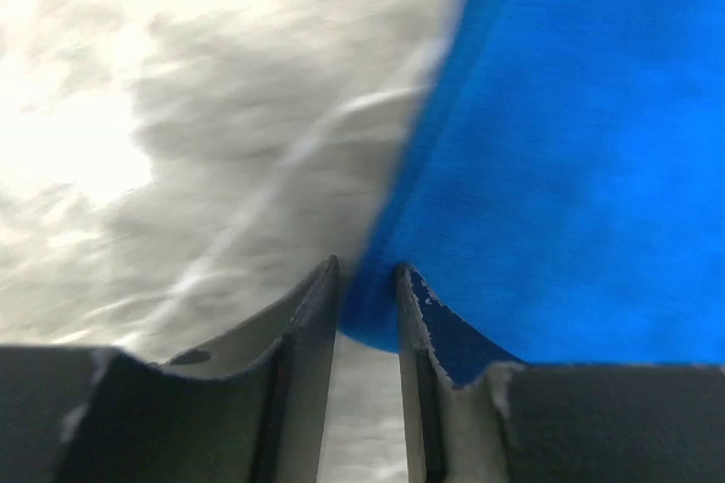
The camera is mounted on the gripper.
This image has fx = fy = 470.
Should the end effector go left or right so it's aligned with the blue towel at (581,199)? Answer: Right.
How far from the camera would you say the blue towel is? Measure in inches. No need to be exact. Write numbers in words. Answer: Seven inches.
